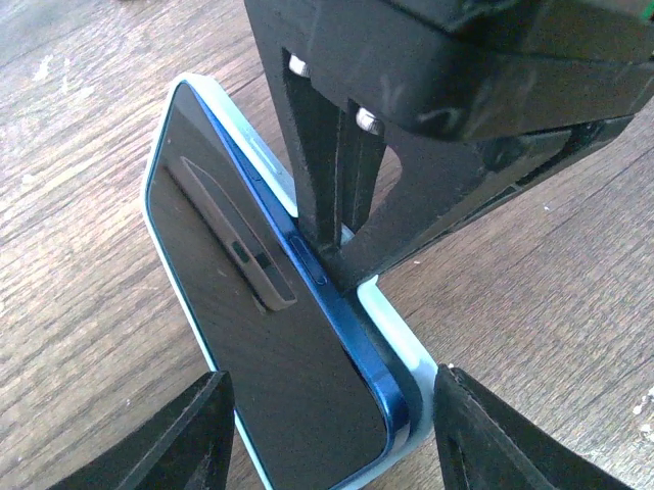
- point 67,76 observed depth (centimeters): 25.0
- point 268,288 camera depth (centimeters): 12.1
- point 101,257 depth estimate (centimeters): 19.0
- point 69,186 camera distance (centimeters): 21.2
